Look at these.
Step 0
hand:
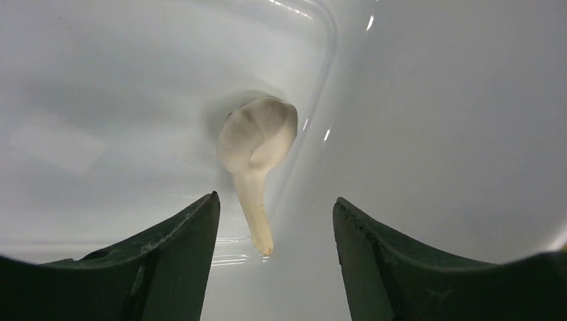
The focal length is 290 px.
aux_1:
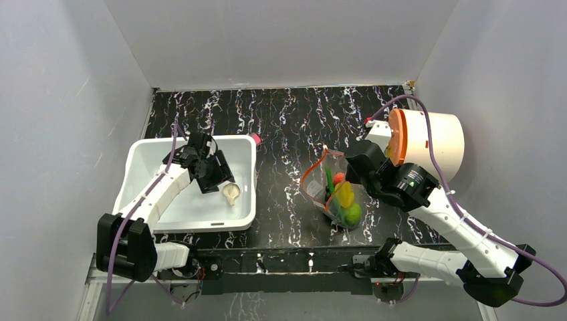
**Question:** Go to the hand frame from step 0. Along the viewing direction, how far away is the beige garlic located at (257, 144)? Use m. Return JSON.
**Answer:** {"value_m": 0.189}

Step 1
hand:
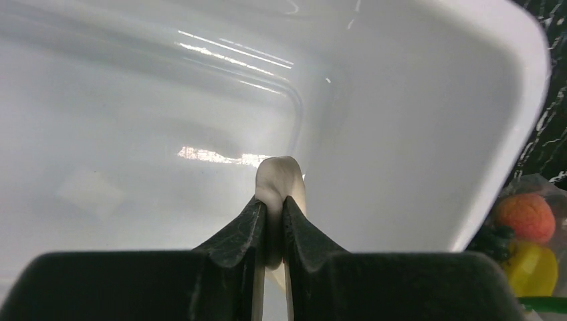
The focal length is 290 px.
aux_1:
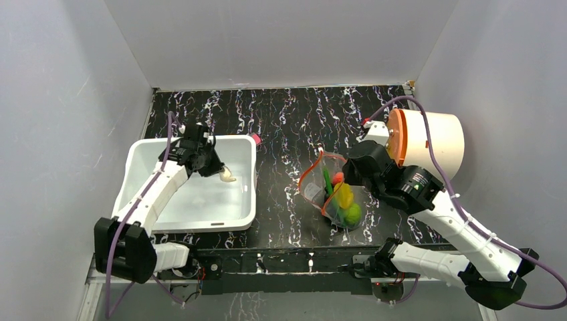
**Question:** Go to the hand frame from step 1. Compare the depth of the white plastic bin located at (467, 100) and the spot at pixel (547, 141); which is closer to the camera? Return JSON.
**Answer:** {"value": "white plastic bin located at (467, 100)"}

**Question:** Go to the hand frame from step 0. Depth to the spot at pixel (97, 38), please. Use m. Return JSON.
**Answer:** {"value_m": 0.152}

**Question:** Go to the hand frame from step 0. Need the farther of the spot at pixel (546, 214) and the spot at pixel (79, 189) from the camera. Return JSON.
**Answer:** {"value": "spot at pixel (79, 189)"}

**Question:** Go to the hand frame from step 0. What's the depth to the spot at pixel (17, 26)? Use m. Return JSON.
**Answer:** {"value_m": 0.139}

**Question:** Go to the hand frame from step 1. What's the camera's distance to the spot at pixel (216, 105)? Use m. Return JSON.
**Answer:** {"value_m": 0.230}

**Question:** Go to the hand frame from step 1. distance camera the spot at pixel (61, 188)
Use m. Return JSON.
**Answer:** {"value_m": 0.213}

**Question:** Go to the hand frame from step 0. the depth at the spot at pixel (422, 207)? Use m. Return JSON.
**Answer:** {"value_m": 0.169}

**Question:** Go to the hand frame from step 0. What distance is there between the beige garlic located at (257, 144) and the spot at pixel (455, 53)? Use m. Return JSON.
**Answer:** {"value_m": 0.123}

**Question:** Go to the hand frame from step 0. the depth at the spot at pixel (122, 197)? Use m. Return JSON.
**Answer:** {"value_m": 0.205}

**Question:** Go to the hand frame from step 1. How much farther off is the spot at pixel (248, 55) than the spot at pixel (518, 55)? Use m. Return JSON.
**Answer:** {"value_m": 0.102}

